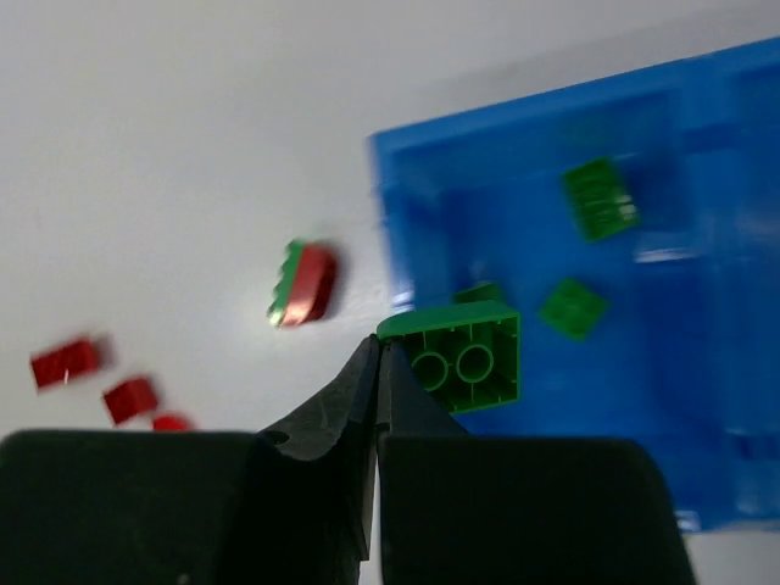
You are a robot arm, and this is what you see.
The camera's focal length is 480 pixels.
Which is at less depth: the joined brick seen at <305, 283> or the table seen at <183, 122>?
joined brick

